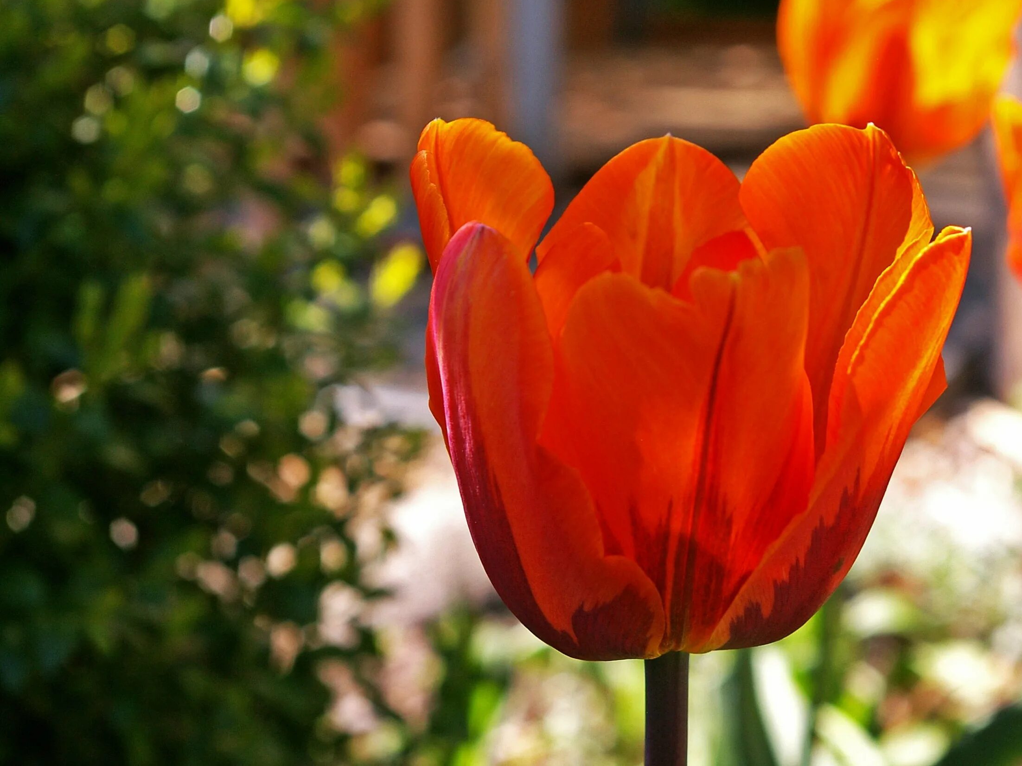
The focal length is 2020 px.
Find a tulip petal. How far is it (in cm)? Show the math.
Position in the image: (522, 474)
Opposite edges: (451, 241), (593, 658)
Size in pixels = sqrt((593 - 451)^2 + (658 - 241)^2) = 441 px
Actual size: about 5.5 cm
Depth = focal length * actual size / size in pixels = 2020 * 5.5 / 441 = 25.2 cm
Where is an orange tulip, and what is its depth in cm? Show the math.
Position in the image: (678, 374)
Opposite edges: (490, 574), (895, 153)
Size in pixels = sqrt((895 - 490)^2 + (574 - 153)^2) = 584 px
Actual size: about 7.4 cm
Depth = focal length * actual size / size in pixels = 2020 * 7.4 / 584 = 25.6 cm
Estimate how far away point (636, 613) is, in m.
0.25
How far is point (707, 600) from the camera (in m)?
0.26
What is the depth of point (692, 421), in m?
0.25
